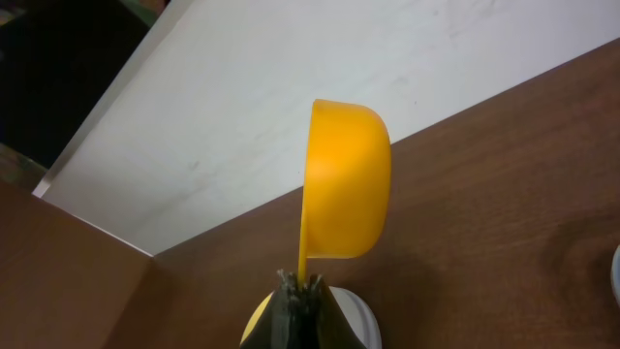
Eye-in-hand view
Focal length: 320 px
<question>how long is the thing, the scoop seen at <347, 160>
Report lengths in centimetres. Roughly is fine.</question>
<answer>About 6 centimeters.</answer>
